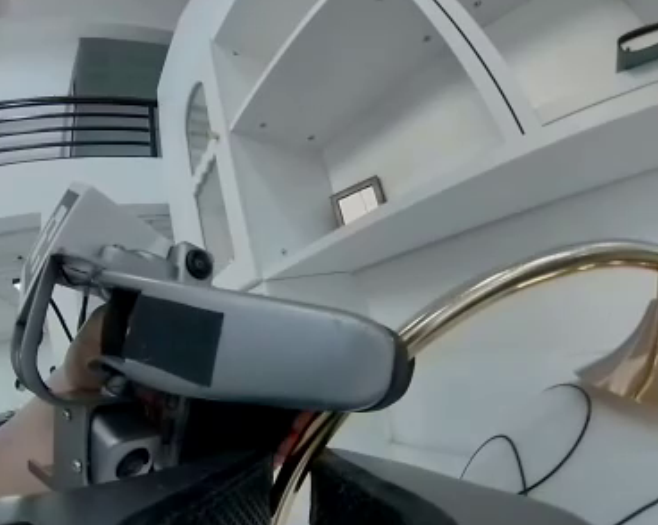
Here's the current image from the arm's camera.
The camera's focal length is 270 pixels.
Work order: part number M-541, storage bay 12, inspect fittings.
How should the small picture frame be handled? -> Hold it by its edges and set it down gently so the frame and its front don't get damaged.
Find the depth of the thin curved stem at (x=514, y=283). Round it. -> ~3 inches
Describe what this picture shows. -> A gripper device with small cameras is at a curved, shiny gold tube, with white shelves holding a small frame behind it and a dark railing at the upper left.
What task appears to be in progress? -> Someone seems to be using a hand-held gripper to grasp or move a curved gold object that looks like part of a lamp.
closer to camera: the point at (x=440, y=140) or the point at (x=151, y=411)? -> the point at (x=151, y=411)
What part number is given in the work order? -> The part number is M-541.
